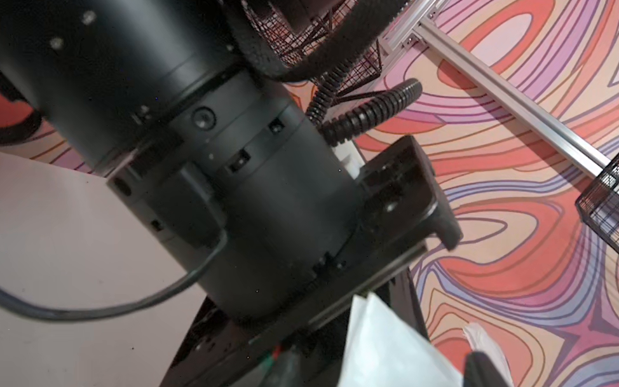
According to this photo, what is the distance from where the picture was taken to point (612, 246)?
541mm

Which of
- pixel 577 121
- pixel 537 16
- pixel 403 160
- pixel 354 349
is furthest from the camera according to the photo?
pixel 537 16

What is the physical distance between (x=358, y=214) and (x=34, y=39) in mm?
94

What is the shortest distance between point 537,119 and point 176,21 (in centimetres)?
62.6

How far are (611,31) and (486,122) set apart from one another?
0.785 ft

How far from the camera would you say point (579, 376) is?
554 mm

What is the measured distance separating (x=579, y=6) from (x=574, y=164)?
0.875ft

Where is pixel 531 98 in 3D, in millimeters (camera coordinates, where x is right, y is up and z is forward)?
(367, 145, 646)

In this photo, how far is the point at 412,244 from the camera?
111mm

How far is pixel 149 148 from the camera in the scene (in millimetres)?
120

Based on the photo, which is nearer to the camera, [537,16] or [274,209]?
[274,209]

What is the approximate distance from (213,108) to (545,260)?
2.040 ft

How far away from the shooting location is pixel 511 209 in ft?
2.09

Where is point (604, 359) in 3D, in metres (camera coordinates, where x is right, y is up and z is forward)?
(0.392, -0.206, 0.542)

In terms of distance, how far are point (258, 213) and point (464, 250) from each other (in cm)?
61.1

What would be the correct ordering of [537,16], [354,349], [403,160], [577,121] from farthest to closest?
[537,16]
[577,121]
[403,160]
[354,349]

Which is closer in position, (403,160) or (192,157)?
(192,157)

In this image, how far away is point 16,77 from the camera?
0.12 m

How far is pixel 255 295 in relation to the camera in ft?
0.43

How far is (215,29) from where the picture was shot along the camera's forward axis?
4.70 inches

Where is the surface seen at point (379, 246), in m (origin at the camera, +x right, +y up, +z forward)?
(0.019, -0.013, 0.115)

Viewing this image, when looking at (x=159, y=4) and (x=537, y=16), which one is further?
(x=537, y=16)

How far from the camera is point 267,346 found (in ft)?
0.42
